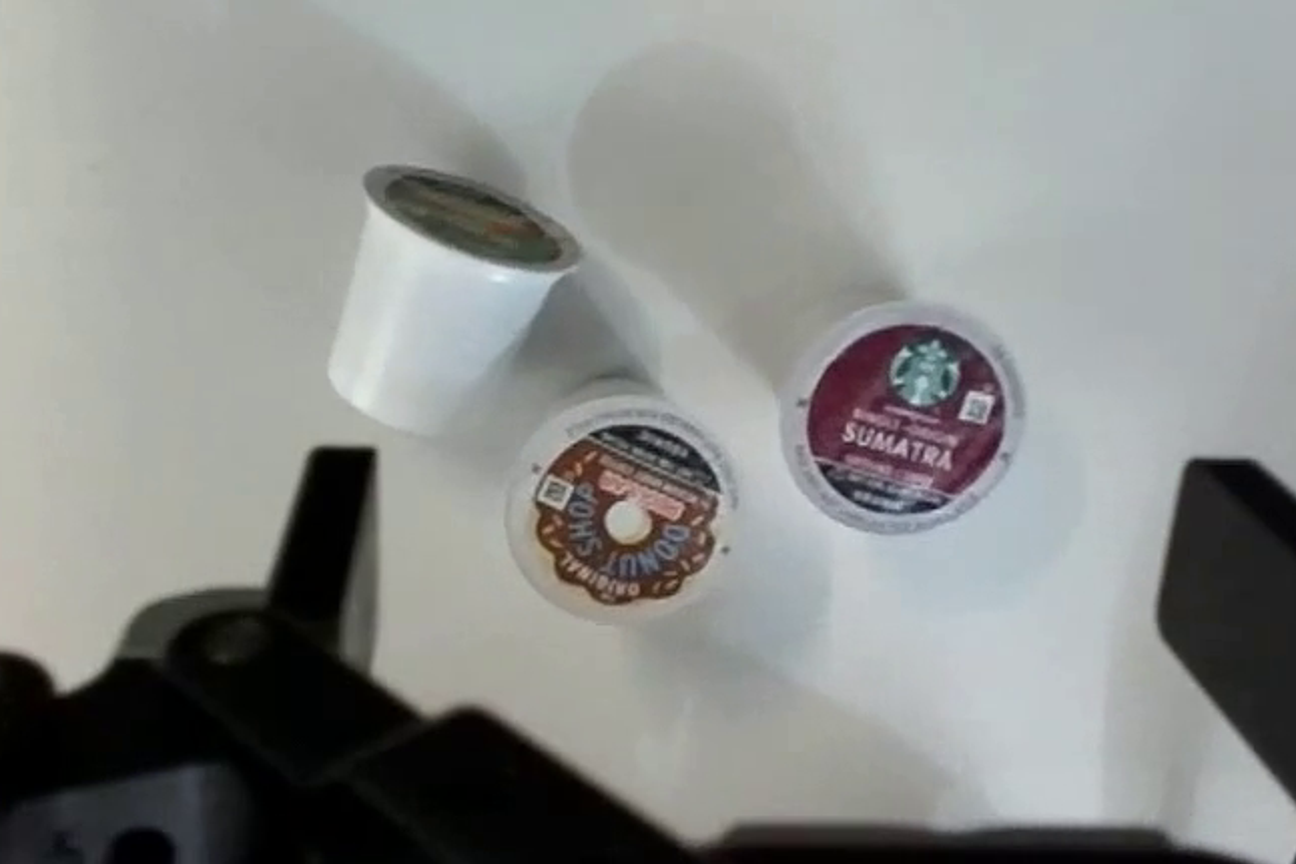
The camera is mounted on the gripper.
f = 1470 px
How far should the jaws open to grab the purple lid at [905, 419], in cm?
5.1 cm
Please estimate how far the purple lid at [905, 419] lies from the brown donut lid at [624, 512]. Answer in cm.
6.2 cm
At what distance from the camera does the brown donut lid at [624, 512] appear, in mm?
317 mm
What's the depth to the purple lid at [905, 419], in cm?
31.1 cm
